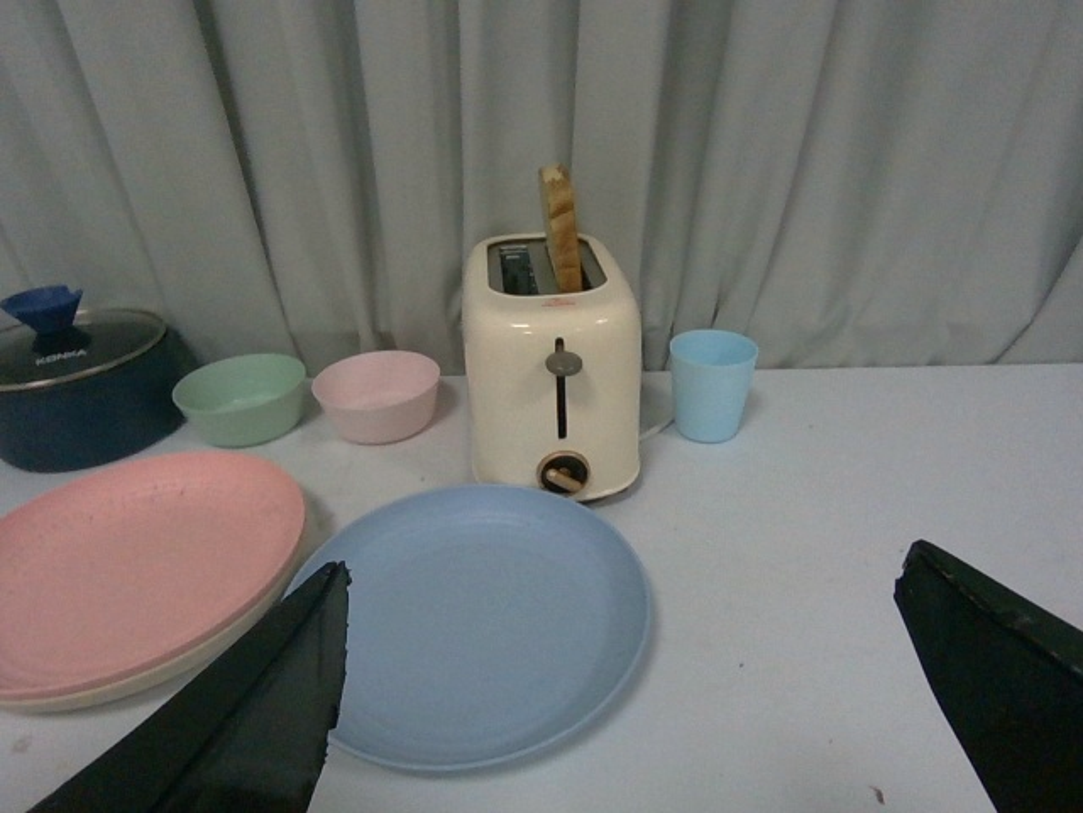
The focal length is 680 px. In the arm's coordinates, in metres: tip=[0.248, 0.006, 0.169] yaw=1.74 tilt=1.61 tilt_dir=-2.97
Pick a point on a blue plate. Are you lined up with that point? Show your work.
Blue plate: pixel (501, 600)
Spot straight below the gripper: below the image
Error right in the image: about -0.043 m
Error up in the image: about 0.254 m
Image right, in the arm's axes = (cos(yaw), sin(yaw)) = (cos(1.74), sin(1.74)) = (-0.168, 0.986)
Image up, in the arm's axes = (-sin(yaw), cos(yaw)) = (-0.986, -0.168)
Move = error right * image right + error up * image up = -0.043 * (-0.168, 0.986) + 0.254 * (-0.986, -0.168) = (-0.243, -0.085) m
Goal = tip + move = (0.248, 0.006) + (-0.243, -0.085) = (0.005, -0.079) m
Length of the move = sqrt((-0.243)^2 + (-0.085)^2) = 0.257 m
Lined up (within 0.02 m)? 0.257 >= 0.02, so no
